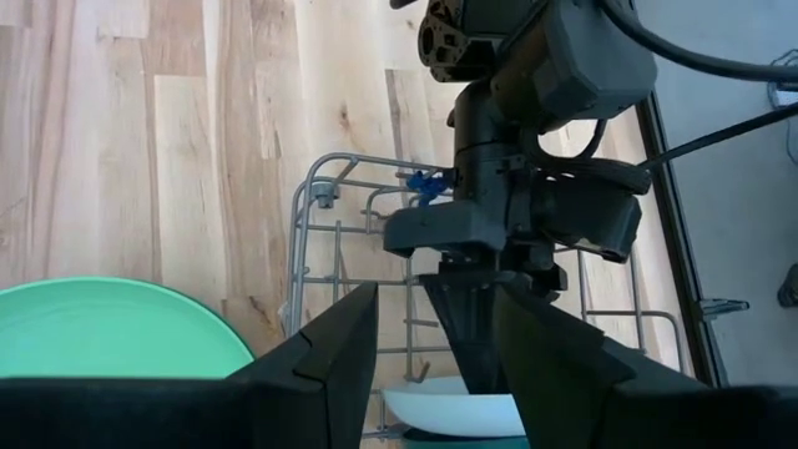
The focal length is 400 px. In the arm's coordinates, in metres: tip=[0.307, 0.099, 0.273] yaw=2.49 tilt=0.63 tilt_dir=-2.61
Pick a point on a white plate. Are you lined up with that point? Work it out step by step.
White plate: pixel (433, 404)
Going straight down, the gripper lands at: (331, 310)
Error right in the image ≈ 0.043 m
Error up in the image ≈ -0.054 m
Image right, in the arm's axes = (cos(yaw), sin(yaw)) = (cos(2.49), sin(2.49)) = (-0.795, 0.606)
Image up, in the arm's axes = (-sin(yaw), cos(yaw)) = (-0.606, -0.795)
Move = error right × image right + error up × image up = 0.043 × (-0.795, 0.606) + (-0.054) × (-0.606, -0.795) = (-0.001, 0.069) m
Target = tip + move = (0.307, 0.099) + (-0.001, 0.069) = (0.306, 0.168) m
Length of the move = √((-0.001)² + 0.069²) = 0.069 m
Lined up (within 0.02 m)? 0.069 ≥ 0.02, so no
